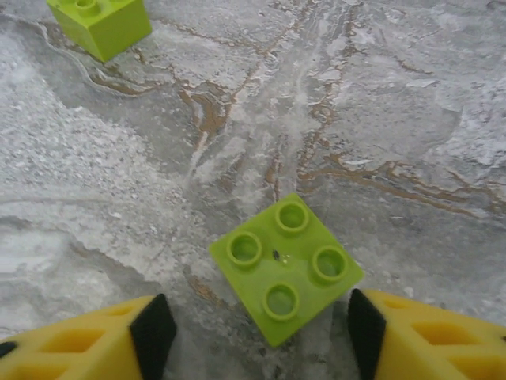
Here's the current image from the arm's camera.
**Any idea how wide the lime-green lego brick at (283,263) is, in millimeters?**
About 30 mm

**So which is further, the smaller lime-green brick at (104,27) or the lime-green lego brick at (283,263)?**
The smaller lime-green brick

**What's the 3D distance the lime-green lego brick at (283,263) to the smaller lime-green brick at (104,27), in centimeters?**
About 13.3 cm

